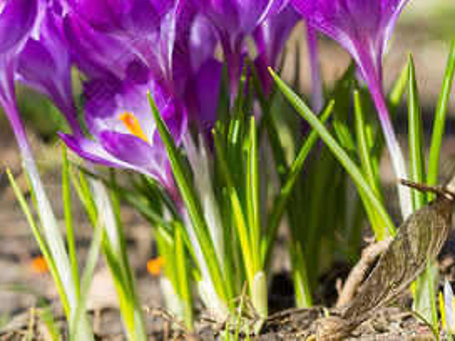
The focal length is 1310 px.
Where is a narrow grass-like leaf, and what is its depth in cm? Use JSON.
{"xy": [191, 203], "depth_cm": 47.4}
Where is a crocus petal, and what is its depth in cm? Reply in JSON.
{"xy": [92, 151], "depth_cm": 47.1}
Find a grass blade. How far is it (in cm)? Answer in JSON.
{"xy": [444, 102], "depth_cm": 46.9}
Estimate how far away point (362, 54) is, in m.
0.467
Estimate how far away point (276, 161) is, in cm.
52.5
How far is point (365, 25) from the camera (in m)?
0.460
